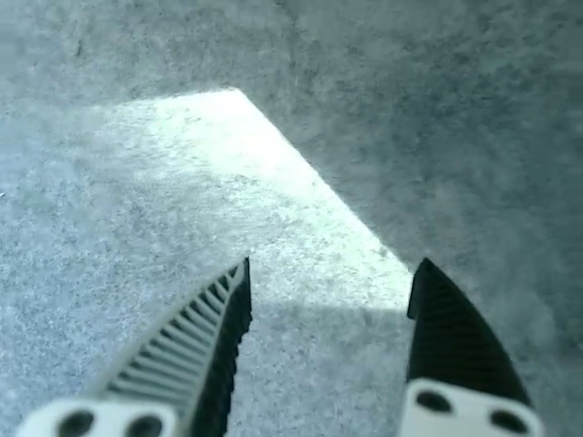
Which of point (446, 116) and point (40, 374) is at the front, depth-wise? point (446, 116)
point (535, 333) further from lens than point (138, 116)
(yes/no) no
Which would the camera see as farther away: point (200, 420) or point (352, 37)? point (352, 37)
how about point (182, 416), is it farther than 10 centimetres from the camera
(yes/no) no
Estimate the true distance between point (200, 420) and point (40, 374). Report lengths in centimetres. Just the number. 26
